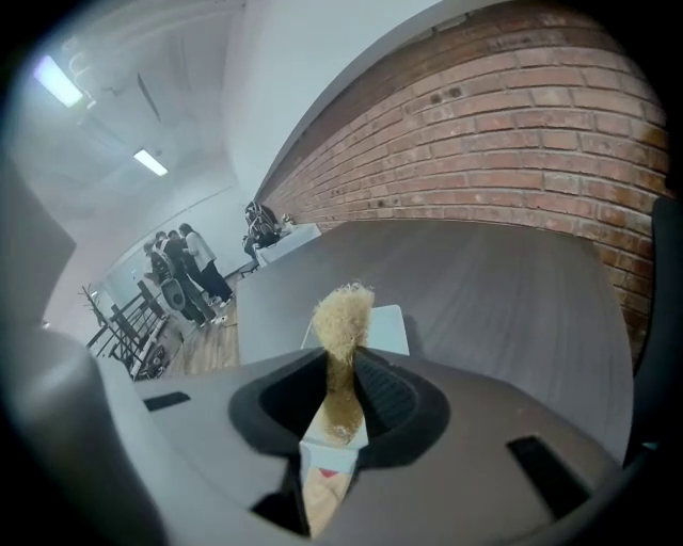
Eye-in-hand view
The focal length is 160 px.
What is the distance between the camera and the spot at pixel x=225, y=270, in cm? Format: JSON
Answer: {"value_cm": 336.4}
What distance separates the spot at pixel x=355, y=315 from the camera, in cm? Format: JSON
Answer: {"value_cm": 10.6}
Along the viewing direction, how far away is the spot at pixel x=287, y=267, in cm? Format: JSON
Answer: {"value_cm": 69.6}
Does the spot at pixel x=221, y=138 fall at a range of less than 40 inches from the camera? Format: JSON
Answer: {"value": false}
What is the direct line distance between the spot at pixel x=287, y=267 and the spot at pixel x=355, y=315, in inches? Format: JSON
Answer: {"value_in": 25.2}
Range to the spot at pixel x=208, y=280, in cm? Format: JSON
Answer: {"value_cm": 227.2}
